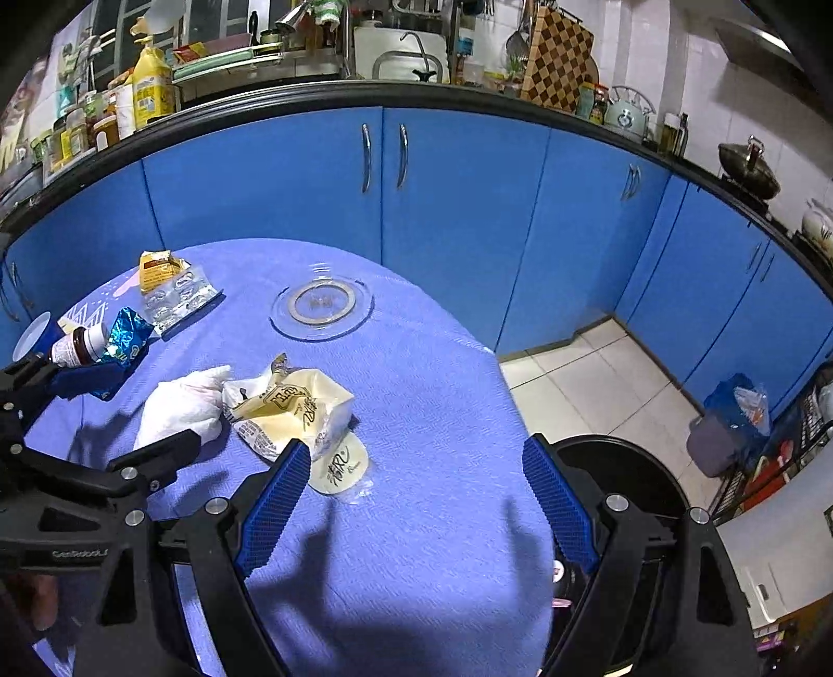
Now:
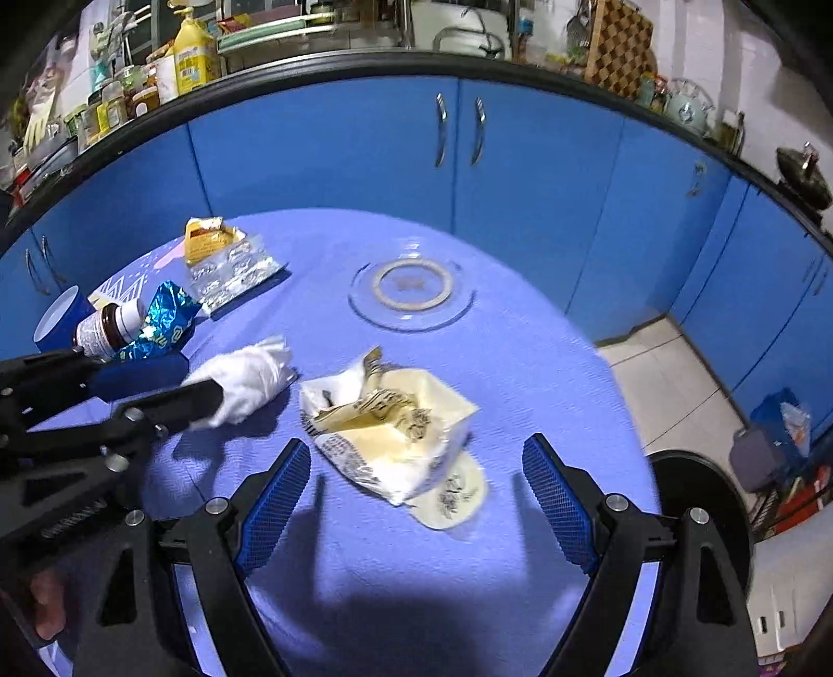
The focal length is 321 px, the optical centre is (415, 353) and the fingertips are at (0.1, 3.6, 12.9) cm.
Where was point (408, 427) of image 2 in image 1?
[303, 413]
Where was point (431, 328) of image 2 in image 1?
[334, 337]
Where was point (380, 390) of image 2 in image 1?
[280, 384]
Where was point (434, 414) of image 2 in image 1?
[320, 401]
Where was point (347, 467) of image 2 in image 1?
[256, 445]
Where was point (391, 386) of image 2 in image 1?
[290, 382]
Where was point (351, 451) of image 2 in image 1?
[259, 433]
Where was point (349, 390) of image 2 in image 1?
[261, 388]
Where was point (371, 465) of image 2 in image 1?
[275, 444]
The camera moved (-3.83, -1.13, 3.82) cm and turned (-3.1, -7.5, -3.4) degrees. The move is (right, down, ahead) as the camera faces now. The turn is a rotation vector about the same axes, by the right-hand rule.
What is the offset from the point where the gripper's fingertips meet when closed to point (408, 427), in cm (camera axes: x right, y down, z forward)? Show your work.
Same point in image 1: (303, 413)
Lens distortion: too large to triangulate
Depth ≈ 13.5 cm
Right of the camera = (x - centre x) × depth / focal length = (408 - 415) × 13.5 / 321 = -0.3 cm
Down from the camera = (y - centre y) × depth / focal length = (427 - 353) × 13.5 / 321 = 3.1 cm
Offset = (right, down, depth) - fingertips = (-0.3, 3.1, 13.5) - (0.1, 3.6, 12.9) = (-0.4, -0.5, 0.6) cm
Would closing now pinch that exact spot? maybe
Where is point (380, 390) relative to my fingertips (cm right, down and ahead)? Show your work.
Same point in image 1: (280, 384)
Lens distortion: too large to triangulate
Depth ≈ 14.0 cm
Right of the camera = (x - centre x) × depth / focal length = (380 - 415) × 14.0 / 321 = -1.5 cm
Down from the camera = (y - centre y) × depth / focal length = (390 - 353) × 14.0 / 321 = 1.6 cm
Offset = (right, down, depth) - fingertips = (-1.5, 1.6, 14.0) - (0.1, 3.6, 12.9) = (-1.6, -2.0, 1.1) cm
Would closing now pinch that exact spot? no
